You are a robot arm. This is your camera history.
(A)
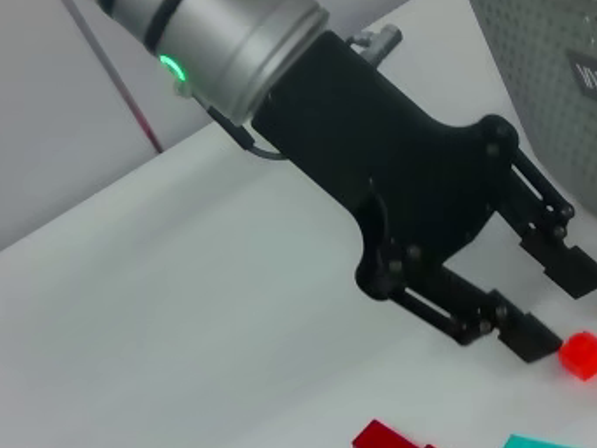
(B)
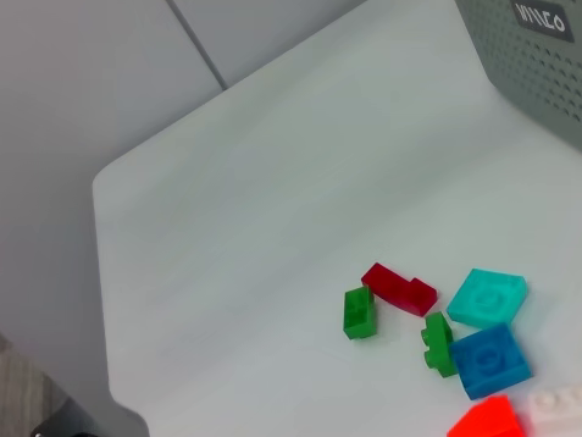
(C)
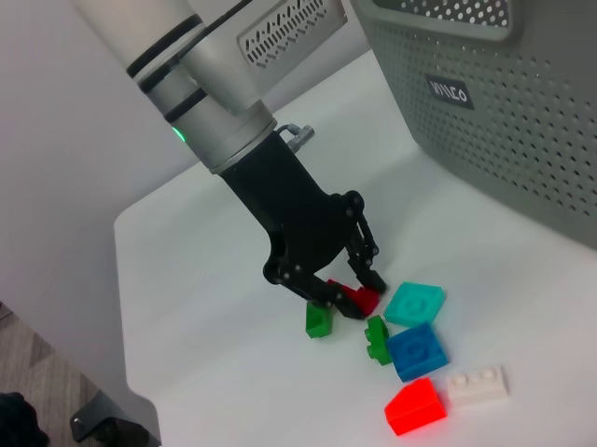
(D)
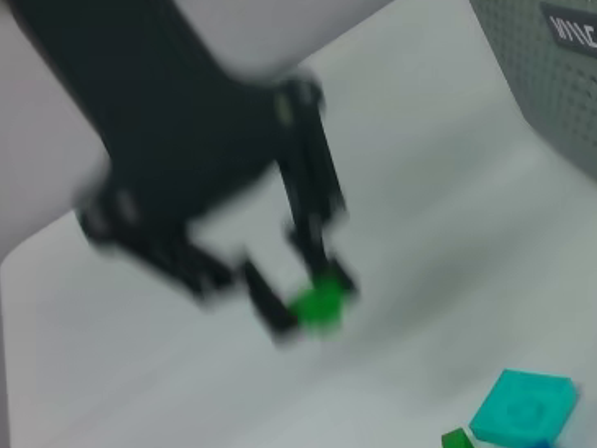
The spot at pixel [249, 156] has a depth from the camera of 32.7 centimetres.
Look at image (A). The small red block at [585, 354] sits 44.2 centimetres from the camera.
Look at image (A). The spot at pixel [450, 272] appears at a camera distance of 42.4 centimetres.
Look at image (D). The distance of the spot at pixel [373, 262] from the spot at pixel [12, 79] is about 38.9 centimetres.
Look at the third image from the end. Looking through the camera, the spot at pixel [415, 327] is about 41.5 centimetres away.
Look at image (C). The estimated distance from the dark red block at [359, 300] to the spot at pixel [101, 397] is 139.2 centimetres.
